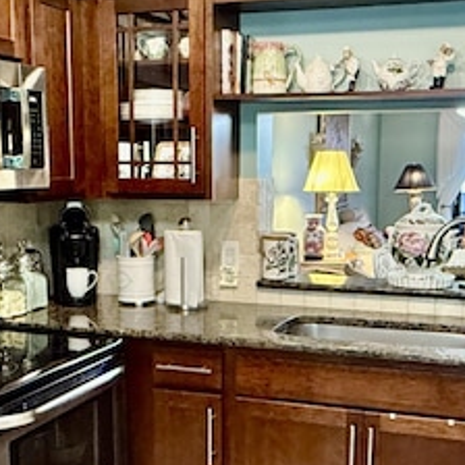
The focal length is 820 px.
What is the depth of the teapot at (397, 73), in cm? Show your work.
Endpoints: (373, 70), (416, 70)
Actual size ≈ 15.9 cm
Size in pixels = 416 - 373 = 43 px
Depth = focal length × actual size / size in pixels = 820 × 15.9 / 43 = 303.2 cm
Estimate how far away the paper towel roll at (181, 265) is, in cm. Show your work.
Endpoints: (183, 229), (184, 311)
Actual size ≈ 33.1 cm
Size in pixels = √((184 - 183)² + (311 - 229)²) = 82 px
Depth = focal length × actual size / size in pixels = 820 × 33.1 / 82 = 331.0 cm
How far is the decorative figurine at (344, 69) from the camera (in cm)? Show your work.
Endpoints: (350, 47), (339, 93)
Actual size ≈ 18.0 cm
Size in pixels = √((350 - 339)² + (93 - 47)²) = 47 px
Depth = focal length × actual size / size in pixels = 820 × 18.0 / 47 = 314.0 cm
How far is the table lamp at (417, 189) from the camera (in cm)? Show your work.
Endpoints: (408, 163), (434, 194)
Actual size ≈ 16.0 cm
Size in pixels = √((434 - 408)² + (194 - 163)²) = 40 px
Depth = focal length × actual size / size in pixels = 820 × 16.0 / 40 = 328.0 cm
